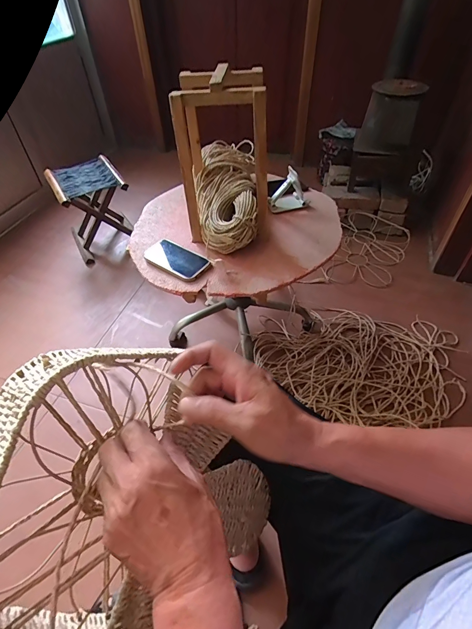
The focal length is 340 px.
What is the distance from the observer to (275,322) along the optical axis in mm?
1182

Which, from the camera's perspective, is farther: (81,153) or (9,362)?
(81,153)

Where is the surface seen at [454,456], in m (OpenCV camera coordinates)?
(0.209, 0.136, 0.325)

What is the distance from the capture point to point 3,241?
1.625 metres

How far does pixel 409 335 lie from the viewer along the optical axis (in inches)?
44.09

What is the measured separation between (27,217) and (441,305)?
1861 mm

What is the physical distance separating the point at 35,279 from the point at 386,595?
1.484m

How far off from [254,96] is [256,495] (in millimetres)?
644

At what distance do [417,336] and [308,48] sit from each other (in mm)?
1111

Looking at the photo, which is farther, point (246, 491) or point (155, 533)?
point (246, 491)

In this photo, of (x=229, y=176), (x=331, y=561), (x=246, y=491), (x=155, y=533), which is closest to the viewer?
(x=155, y=533)

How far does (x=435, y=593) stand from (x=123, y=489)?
273 mm

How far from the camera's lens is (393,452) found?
32.4 cm

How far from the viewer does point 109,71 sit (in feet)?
5.693

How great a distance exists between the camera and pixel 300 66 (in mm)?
1373

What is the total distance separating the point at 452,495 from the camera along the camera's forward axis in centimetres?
33.0

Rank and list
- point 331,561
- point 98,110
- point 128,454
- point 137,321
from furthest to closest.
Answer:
1. point 98,110
2. point 137,321
3. point 331,561
4. point 128,454

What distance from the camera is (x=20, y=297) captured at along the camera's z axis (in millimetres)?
1317

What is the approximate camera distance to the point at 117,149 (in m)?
2.016

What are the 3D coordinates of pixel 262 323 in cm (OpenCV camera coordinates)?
(9.0, 3.1, 117.4)

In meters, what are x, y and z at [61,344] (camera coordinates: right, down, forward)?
(-0.604, 0.104, 1.178)

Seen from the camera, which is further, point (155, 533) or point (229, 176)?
point (229, 176)

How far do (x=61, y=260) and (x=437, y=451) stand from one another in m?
1.495
